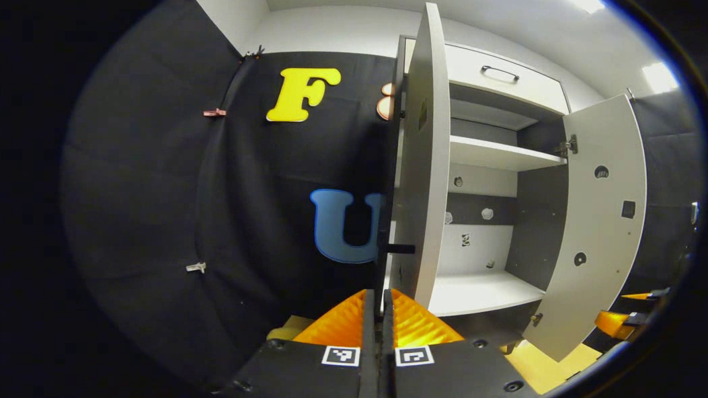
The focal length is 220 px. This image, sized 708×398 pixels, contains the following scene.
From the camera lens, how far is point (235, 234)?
70.8 centimetres

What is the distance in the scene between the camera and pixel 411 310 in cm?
10.8

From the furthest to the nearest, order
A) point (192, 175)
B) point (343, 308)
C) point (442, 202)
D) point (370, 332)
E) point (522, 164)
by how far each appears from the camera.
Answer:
point (192, 175) → point (522, 164) → point (442, 202) → point (343, 308) → point (370, 332)

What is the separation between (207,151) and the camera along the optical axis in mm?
690

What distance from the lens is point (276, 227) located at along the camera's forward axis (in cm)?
70.0

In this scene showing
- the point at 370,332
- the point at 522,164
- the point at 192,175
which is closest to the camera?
the point at 370,332

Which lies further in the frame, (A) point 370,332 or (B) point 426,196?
(B) point 426,196

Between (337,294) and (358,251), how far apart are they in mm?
206

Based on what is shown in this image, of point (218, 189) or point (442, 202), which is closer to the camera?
point (442, 202)

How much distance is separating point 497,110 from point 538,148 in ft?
0.610

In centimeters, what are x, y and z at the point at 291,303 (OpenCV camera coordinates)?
(-24.9, 45.4, 71.4)

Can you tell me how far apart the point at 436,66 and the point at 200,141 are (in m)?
0.875

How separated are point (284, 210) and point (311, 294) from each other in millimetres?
356

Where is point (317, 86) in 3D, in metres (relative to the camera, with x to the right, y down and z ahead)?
(-0.145, -0.469, 0.689)

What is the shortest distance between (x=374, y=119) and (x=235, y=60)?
74.8cm

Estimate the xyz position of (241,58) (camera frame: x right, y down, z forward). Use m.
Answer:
(-0.559, -0.729, 0.700)

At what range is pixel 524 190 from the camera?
1.663 feet

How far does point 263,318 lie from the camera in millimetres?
730

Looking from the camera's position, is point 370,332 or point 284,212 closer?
point 370,332

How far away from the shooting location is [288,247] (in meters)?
0.702

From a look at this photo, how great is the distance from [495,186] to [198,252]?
115.0 centimetres

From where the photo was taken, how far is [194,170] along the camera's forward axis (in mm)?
672

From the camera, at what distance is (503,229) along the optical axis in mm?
568
